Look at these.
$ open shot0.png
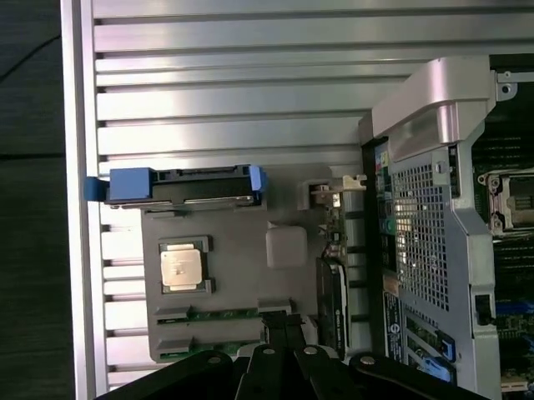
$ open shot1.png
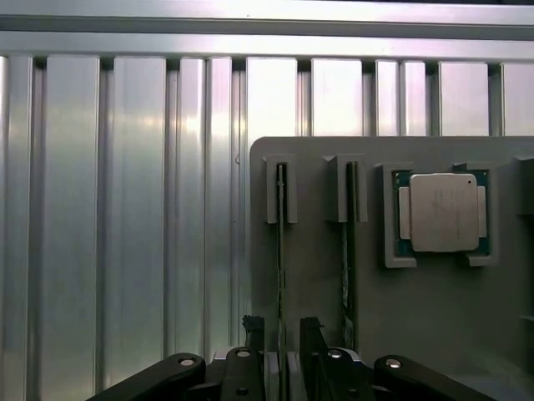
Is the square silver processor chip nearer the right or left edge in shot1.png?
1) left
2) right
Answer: 2
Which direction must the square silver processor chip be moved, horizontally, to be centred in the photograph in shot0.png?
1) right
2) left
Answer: 1
